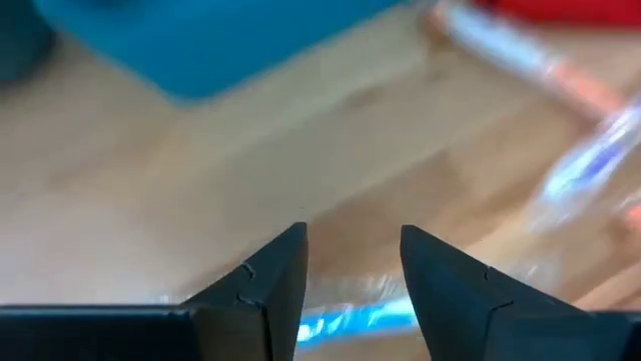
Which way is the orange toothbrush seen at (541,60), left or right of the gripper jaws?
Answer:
From the hand's current position, the orange toothbrush seen at (541,60) is to the right.
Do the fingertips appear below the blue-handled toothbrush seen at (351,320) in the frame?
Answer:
No.
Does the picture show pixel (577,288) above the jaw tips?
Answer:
No.
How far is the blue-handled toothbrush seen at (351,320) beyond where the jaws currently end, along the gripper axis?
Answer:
To be level with the blue-handled toothbrush seen at (351,320), the gripper must still advance 1.2cm.
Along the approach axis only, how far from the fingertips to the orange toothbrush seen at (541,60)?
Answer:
In the gripper's forward direction, the gap from the tips to the orange toothbrush seen at (541,60) measures 7.8cm.
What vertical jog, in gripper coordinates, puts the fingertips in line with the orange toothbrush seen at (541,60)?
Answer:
The TCP, moving up or down in the gripper's own frame to center on the orange toothbrush seen at (541,60), needs to go 5.8cm up.
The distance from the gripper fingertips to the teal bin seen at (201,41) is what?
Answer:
From the end effector fingertips to the teal bin seen at (201,41) it is 8.6cm.
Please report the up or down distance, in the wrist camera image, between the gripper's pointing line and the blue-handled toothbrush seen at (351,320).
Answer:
To line the gripper up with the blue-handled toothbrush seen at (351,320) in its own frame, it must move 4.6cm down.
